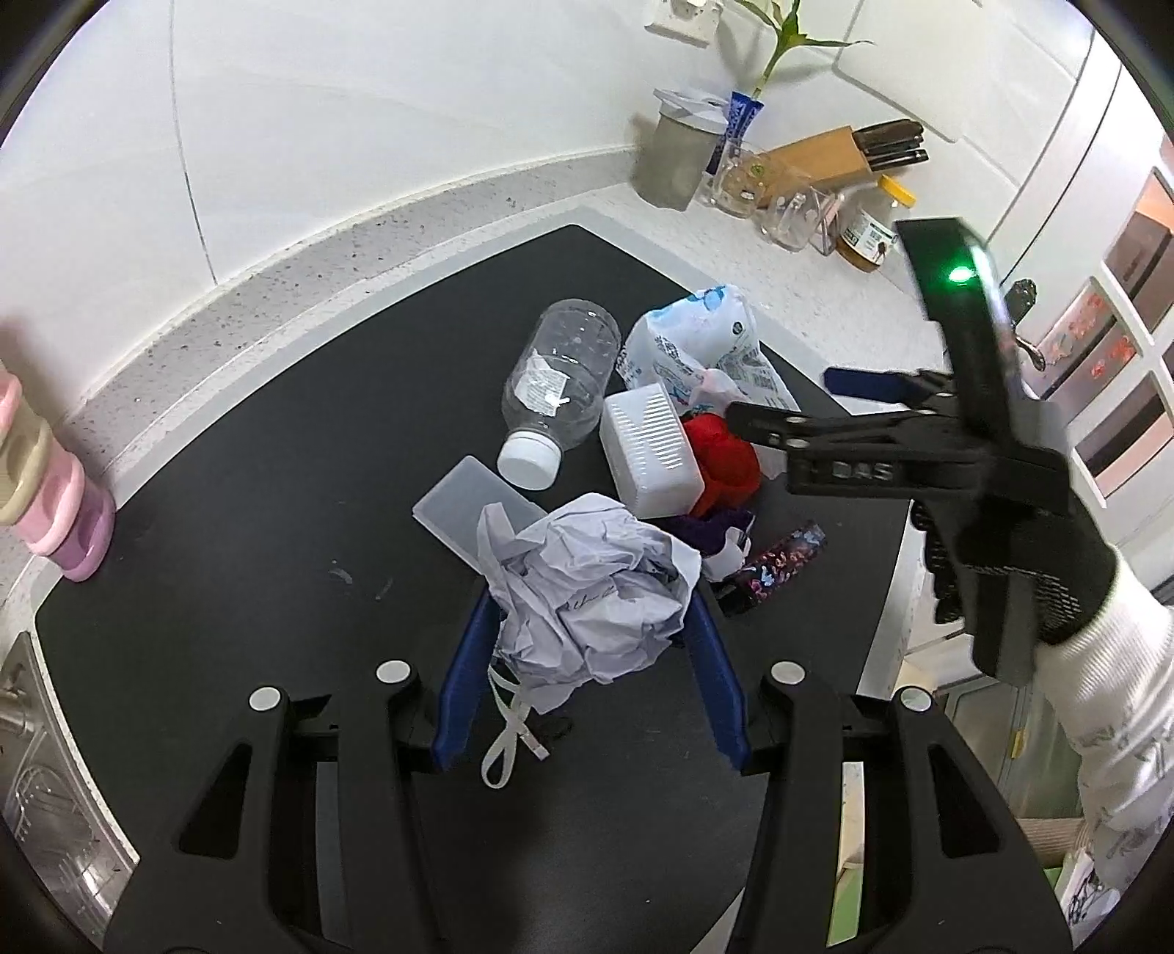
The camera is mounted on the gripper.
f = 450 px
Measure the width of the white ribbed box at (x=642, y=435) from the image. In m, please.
0.048 metres
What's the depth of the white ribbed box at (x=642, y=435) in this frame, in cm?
24.8 centimetres
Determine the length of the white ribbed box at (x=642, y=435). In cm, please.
7.5 centimetres
